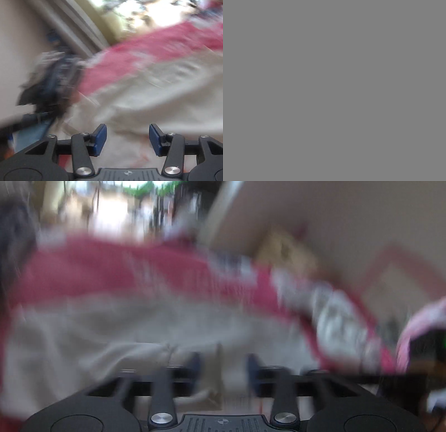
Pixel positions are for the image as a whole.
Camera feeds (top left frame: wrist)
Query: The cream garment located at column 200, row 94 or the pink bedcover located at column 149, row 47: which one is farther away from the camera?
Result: The pink bedcover
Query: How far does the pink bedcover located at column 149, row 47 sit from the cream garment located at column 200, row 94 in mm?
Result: 297 mm
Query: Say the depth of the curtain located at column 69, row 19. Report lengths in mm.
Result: 1470 mm
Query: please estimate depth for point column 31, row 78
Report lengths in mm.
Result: 537 mm
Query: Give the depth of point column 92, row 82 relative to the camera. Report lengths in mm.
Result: 619 mm
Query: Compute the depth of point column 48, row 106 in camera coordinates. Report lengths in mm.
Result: 562 mm
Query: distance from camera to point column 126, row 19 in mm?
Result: 2267 mm
